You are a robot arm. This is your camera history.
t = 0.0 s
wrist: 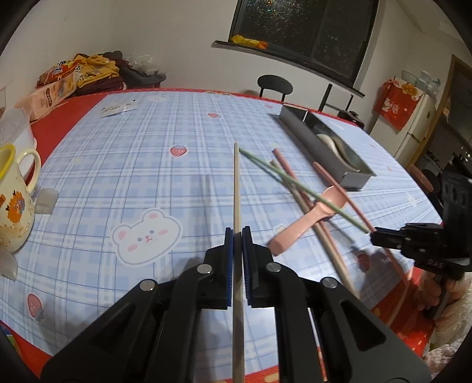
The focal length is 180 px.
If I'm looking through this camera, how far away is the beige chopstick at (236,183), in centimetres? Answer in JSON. {"estimate_cm": 16.1}
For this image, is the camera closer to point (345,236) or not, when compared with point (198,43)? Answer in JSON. {"estimate": true}
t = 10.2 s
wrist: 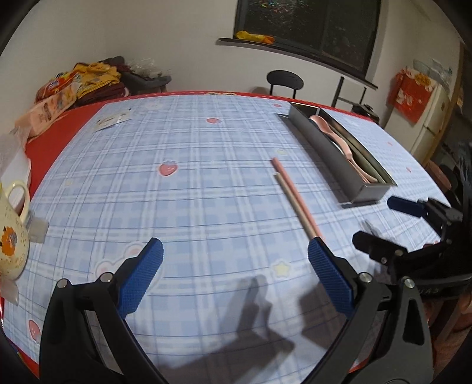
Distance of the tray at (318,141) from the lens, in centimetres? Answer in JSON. {"estimate_cm": 28.6}
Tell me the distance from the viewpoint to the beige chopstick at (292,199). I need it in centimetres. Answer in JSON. {"estimate_cm": 20.7}
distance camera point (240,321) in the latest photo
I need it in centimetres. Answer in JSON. {"estimate_cm": 11.1}
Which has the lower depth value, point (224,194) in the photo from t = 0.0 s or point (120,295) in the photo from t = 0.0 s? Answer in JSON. {"estimate": "point (120,295) in the photo from t = 0.0 s"}
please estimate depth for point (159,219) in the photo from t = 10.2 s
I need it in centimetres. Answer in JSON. {"estimate_cm": 16.7}
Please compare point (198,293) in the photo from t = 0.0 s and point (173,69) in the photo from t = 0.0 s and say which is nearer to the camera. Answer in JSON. {"estimate": "point (198,293) in the photo from t = 0.0 s"}
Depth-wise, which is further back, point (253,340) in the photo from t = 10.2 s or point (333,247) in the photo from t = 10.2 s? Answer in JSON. {"estimate": "point (333,247) in the photo from t = 10.2 s"}
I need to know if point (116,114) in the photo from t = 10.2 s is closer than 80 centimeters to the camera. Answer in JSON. {"estimate": true}
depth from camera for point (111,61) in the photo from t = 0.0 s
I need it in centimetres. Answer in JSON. {"estimate_cm": 57.8}
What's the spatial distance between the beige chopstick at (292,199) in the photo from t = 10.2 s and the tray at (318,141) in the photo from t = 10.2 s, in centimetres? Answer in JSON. {"estimate_cm": 14.6}
